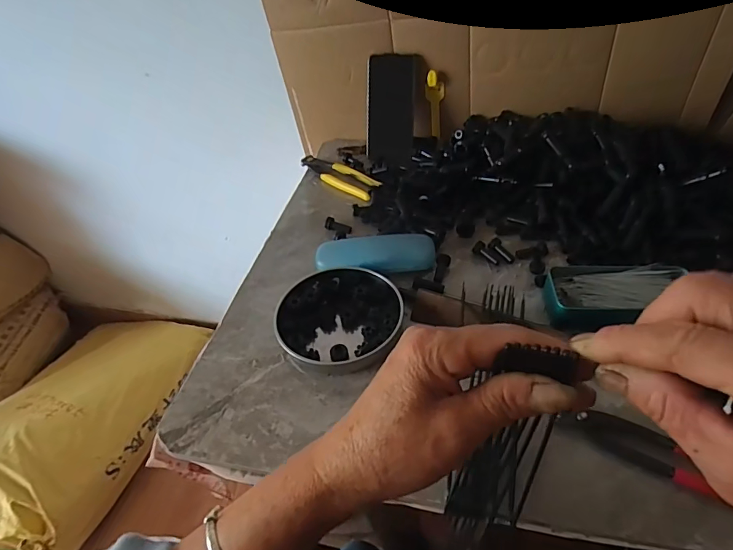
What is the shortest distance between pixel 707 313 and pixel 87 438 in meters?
1.287

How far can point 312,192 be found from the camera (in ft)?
2.372

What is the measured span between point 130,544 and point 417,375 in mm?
178

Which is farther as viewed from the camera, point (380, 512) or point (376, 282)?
point (380, 512)

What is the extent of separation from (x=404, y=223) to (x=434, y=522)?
750mm

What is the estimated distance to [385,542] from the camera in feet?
3.227

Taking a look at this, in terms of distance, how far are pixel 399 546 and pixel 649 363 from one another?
3.273 feet

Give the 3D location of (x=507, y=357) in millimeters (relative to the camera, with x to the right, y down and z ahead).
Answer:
(67, 39, 205)

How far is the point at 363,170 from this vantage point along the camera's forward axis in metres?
0.747

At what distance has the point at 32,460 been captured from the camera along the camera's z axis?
103.8 centimetres

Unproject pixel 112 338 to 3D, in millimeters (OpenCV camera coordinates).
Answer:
(-822, 207, 1448)

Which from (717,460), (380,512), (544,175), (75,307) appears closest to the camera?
(717,460)

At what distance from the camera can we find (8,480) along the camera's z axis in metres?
1.020

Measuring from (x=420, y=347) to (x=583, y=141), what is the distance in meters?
0.580

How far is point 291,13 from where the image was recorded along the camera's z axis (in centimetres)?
72.0

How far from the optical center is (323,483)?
20.8cm

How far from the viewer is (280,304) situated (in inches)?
20.02

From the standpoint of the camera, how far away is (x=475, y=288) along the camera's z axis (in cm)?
53.1

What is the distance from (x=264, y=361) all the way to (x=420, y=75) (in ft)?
1.746

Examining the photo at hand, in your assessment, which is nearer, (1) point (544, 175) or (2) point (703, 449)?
(2) point (703, 449)

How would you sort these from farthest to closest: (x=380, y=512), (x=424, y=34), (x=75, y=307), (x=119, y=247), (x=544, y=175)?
(x=75, y=307), (x=119, y=247), (x=380, y=512), (x=424, y=34), (x=544, y=175)

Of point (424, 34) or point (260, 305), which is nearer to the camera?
point (260, 305)

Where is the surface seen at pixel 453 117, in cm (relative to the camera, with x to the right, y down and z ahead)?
(15.6, -28.1, 77.6)
